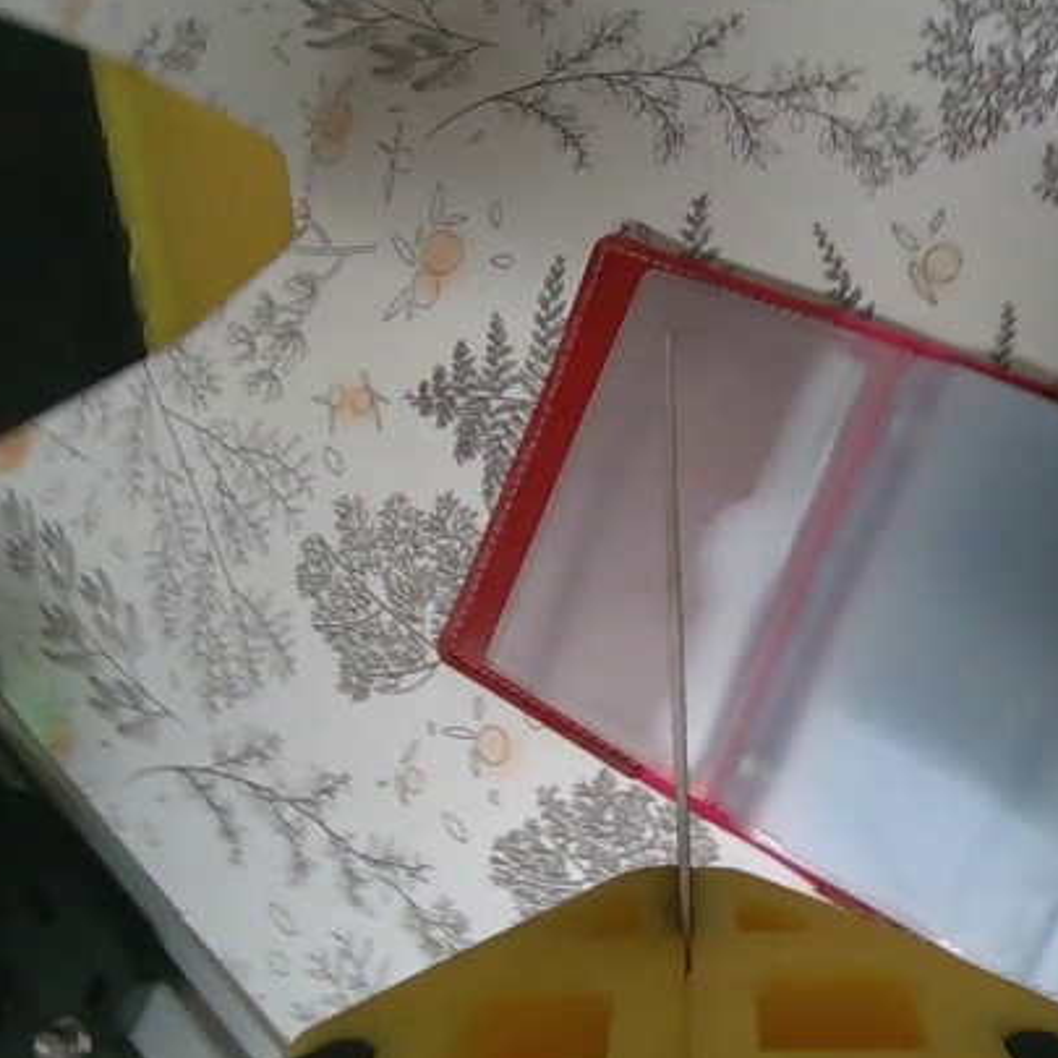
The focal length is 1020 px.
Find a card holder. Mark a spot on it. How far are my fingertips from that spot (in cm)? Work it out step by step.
Where the fingertips would meet: at (686, 918), depth ~ 9.3 cm
Card holder: at (980, 609), depth ~ 18.7 cm
Forward = object depth - fingertip depth = 18.7 - 9.3 = 9.4 cm
Right of the fingertips ~ 5.5 cm
Down from the fingertips ~ -2.1 cm
Total distance = sqrt(forward**2 + right**2 + down**2) = sqrt(9.4**2 + 5.5**2 + (-2.1)**2) = 11.1 cm
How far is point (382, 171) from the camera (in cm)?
26.7
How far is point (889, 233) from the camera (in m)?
0.202
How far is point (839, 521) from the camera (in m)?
0.199
